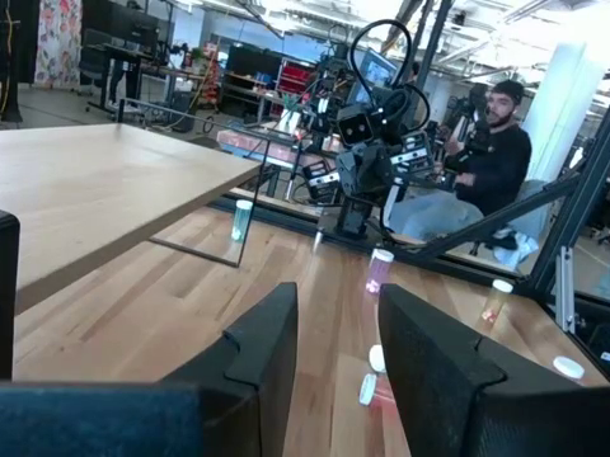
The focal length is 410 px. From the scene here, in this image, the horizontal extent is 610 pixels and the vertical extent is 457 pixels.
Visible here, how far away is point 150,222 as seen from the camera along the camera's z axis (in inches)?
10.10

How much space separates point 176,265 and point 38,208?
0.30m

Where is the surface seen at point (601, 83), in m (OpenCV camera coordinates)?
(2.207, -1.082, 3.022)

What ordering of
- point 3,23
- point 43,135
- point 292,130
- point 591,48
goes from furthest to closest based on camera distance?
point 3,23
point 591,48
point 292,130
point 43,135

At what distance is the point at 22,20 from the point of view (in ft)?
11.88

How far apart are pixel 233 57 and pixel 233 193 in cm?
347.4

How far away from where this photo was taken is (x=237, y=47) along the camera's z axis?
3863 millimetres

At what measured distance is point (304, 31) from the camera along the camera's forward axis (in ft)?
12.38

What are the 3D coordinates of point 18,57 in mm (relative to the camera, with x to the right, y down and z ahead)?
(-2496, -1489, 3575)

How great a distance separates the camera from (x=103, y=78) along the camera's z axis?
3993mm

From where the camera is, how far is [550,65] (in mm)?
3205

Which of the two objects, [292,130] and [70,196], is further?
[292,130]

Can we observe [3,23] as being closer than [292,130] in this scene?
No

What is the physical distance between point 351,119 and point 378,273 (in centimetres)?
23.3

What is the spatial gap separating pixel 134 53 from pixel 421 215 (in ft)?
13.11

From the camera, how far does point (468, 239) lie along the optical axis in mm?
732

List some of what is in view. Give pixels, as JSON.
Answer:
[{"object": "person", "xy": [496, 152]}]

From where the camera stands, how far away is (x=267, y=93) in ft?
12.72
